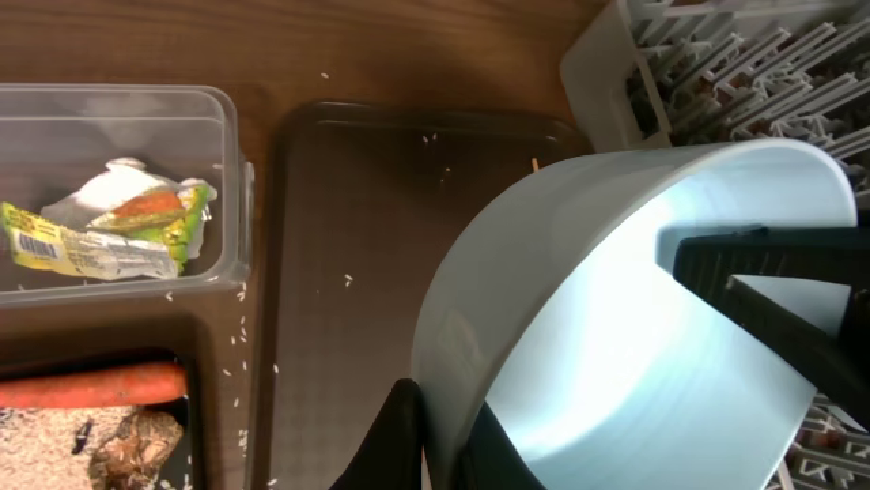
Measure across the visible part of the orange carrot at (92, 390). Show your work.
Actual size ≈ 2.5 cm
Endpoints: (90, 371), (94, 408)
Apparent size = √((94 - 90)² + (408 - 371)²) = 37 px
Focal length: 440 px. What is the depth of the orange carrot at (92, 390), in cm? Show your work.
Distance = focal length · actual size / apparent size = 440 · 2.5 / 37 = 29.7 cm
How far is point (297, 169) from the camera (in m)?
0.38
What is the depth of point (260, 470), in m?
0.33
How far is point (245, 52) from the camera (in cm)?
40.0
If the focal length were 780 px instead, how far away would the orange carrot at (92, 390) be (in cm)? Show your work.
Distance = focal length · actual size / apparent size = 780 · 2.5 / 37 = 52.7 cm
